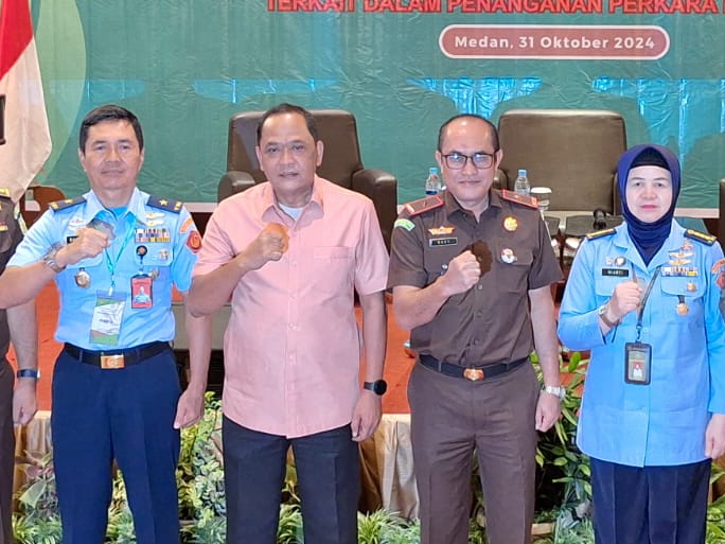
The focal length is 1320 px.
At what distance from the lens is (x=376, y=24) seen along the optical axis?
7.75 m

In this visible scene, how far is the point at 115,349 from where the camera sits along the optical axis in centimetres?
310

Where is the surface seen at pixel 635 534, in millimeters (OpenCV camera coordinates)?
(622, 596, 3010)

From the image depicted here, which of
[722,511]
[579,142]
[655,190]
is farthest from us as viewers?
[579,142]

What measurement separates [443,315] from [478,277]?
0.25m

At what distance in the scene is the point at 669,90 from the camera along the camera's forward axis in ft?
24.8

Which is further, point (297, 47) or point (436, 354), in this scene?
point (297, 47)

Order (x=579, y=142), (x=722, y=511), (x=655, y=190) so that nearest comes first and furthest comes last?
(x=655, y=190) → (x=722, y=511) → (x=579, y=142)

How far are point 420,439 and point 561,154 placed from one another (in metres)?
4.15

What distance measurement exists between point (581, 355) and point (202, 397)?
4.65ft

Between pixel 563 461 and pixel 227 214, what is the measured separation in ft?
4.33

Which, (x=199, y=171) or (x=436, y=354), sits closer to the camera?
(x=436, y=354)

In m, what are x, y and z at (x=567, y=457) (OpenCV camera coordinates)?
(0.59, 0.53, 3.79)

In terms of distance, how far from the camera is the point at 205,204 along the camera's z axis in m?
7.92

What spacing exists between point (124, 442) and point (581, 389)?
4.74 ft

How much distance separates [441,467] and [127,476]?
73 centimetres

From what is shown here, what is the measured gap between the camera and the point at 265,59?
7.84 metres

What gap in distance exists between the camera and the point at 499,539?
10.3 feet

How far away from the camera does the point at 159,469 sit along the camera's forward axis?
3171 millimetres

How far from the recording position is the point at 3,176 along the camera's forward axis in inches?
316

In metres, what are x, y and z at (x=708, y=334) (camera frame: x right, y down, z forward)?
(0.79, 0.14, 2.96)

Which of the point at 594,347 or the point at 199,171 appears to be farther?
the point at 199,171

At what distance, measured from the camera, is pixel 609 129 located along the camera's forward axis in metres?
7.07
